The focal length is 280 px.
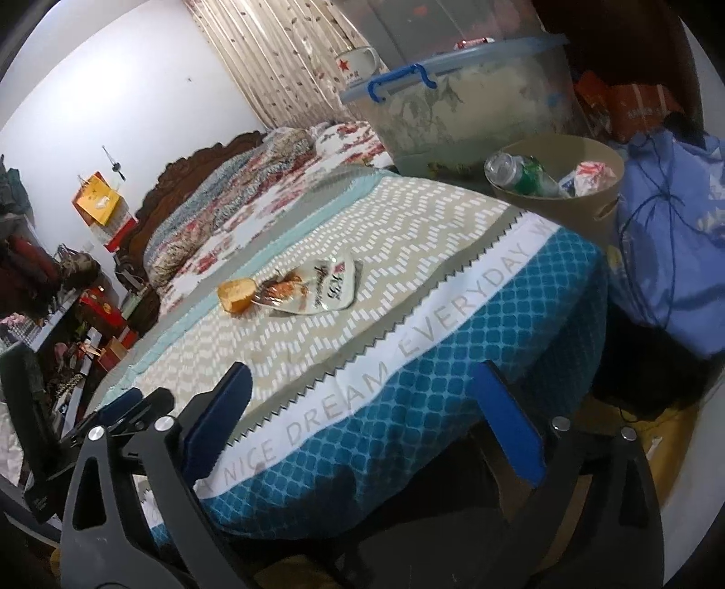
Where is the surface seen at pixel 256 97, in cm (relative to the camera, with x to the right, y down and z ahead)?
(-92.5, -169.6, 189.2)

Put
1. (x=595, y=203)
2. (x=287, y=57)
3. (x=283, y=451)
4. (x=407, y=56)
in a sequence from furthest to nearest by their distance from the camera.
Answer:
(x=287, y=57), (x=407, y=56), (x=595, y=203), (x=283, y=451)

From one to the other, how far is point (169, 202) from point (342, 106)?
5.287ft

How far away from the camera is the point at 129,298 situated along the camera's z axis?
5.380 ft

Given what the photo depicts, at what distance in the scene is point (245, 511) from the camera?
0.152 m

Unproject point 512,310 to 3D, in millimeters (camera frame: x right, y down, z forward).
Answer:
(108, 14, 181)

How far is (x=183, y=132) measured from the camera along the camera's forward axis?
178.0 centimetres

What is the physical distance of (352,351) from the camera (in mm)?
226

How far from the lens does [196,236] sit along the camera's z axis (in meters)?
1.342

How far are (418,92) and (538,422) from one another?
1.787 ft

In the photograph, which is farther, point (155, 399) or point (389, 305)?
point (389, 305)

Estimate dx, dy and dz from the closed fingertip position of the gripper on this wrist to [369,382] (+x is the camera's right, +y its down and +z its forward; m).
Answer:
(0.004, 0.030, 0.067)

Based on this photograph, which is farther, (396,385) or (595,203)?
(595,203)

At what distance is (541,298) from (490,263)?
60mm

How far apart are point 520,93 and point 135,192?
2.627m

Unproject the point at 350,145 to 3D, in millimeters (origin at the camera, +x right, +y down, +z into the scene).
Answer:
(-56, -696, 1211)

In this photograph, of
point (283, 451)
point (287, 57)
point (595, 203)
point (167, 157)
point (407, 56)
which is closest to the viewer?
point (283, 451)

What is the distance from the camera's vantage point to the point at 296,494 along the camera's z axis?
0.153 metres

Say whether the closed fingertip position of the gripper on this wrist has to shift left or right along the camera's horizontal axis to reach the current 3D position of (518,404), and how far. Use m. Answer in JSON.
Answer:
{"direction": "right", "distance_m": 0.049}

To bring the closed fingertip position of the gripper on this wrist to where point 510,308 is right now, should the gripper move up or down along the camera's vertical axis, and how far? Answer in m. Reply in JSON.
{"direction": "up", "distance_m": 0.024}

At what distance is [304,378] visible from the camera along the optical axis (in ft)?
0.746

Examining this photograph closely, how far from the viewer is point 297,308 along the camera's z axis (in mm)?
298

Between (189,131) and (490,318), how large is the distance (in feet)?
8.841

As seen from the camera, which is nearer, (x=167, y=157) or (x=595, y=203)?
(x=595, y=203)

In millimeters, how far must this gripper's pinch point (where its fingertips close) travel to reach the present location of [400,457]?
78

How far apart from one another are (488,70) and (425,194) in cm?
24.7

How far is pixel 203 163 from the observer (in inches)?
76.99
